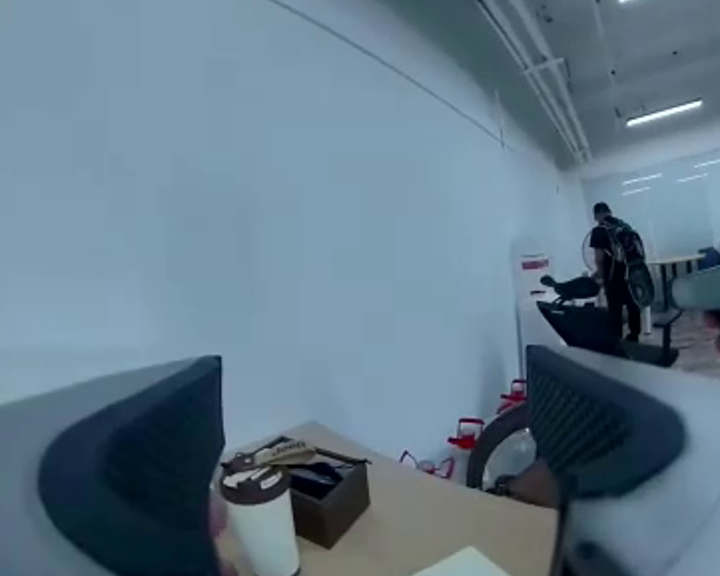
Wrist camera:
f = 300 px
1. Tell me the distance from the viewpoint to the brown box at (322, 487). Give it in cm. Just the number.
47.3
2. How far is the point at (272, 323) away from the point at (517, 44)? Give it in cm. Just the number.
256.3
3. Say the depth of the point at (517, 44). Give it in cm. Just the number.
165.6
4. How far is the brown box at (322, 487) located from the point at (367, 349)? Give it in cm. Just the number.
63.2
5. Which is further off, the point at (367, 349) or the point at (272, 323)?
point at (367, 349)
6. So how far away from us is the point at (533, 168) in this picture? Give it in cm. Just the number.
286.3
7. In this image, is the point at (429, 254) over 90 centimetres away from the camera? True or false?
True
8. What's the distance between the point at (429, 254) and the point at (324, 18)? Give it in cm. Just the number.
114.1
